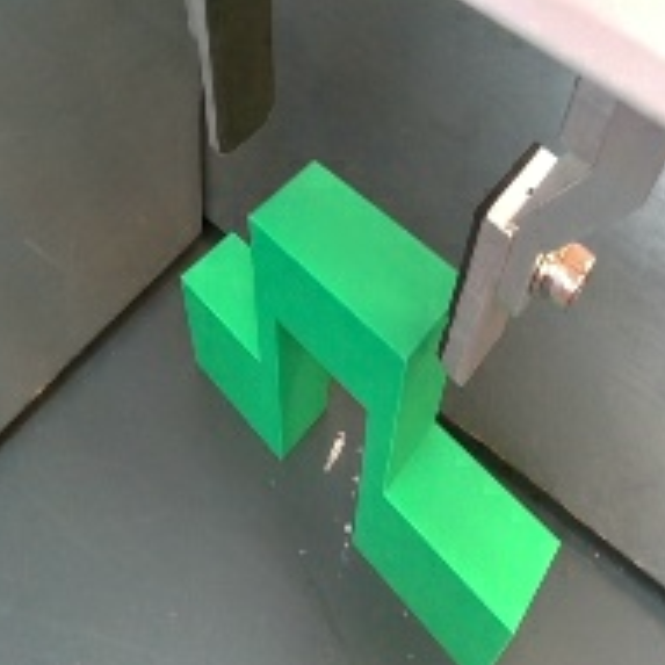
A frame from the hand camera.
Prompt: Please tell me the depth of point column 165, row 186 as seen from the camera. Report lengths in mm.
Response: About 282mm.

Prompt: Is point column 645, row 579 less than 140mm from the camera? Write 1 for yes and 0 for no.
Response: 0

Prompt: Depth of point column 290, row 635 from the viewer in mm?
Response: About 204mm.

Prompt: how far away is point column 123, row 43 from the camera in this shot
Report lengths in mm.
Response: About 270mm.

